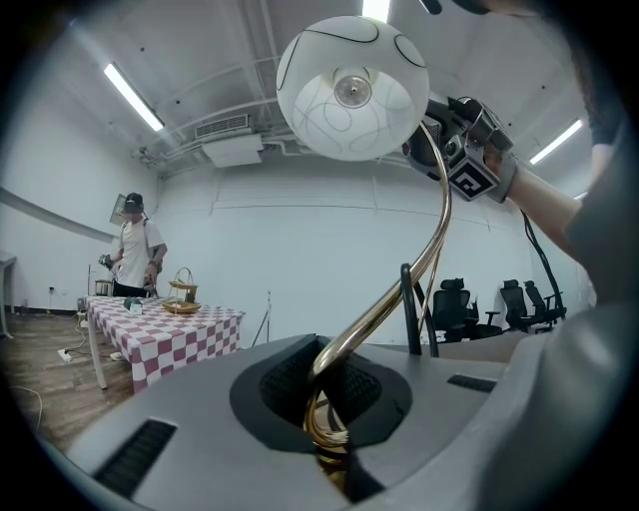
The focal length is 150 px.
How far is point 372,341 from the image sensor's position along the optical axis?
1.67 metres

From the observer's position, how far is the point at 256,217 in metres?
2.00

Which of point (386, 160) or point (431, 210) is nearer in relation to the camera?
point (386, 160)

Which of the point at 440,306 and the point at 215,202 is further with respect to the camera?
the point at 215,202

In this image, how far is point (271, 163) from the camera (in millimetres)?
2166

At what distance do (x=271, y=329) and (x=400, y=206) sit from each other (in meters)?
2.46

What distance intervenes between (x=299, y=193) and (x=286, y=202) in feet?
0.75

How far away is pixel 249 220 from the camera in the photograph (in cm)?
200.1

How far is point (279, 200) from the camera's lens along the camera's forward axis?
2.04 m

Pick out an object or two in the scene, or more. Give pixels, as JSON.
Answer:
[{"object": "brass stem", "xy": [396, 296]}]

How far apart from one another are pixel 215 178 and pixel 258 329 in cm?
257.9

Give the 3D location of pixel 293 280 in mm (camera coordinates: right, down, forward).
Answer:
(-316, 310, 1843)

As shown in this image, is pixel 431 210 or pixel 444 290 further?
pixel 431 210

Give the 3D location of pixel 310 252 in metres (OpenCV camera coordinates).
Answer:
(-0.107, -0.052, 1.897)

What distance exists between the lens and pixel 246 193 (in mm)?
2083

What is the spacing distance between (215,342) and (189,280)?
1719 millimetres

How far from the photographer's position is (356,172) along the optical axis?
2.08 metres

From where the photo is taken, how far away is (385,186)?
2033 mm
